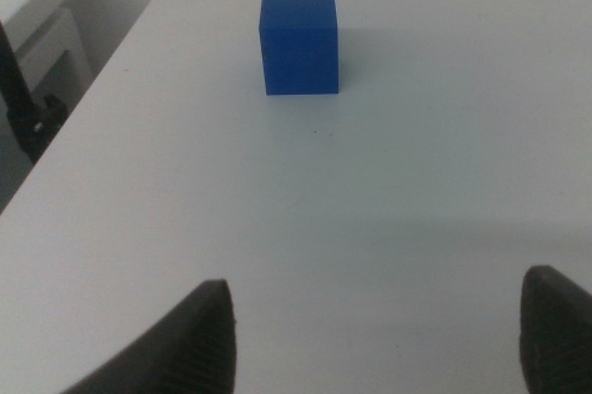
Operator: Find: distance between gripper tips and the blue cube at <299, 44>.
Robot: ~27.9 cm
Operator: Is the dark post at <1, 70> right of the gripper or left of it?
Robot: left
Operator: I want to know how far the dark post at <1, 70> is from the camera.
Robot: ~43.3 cm
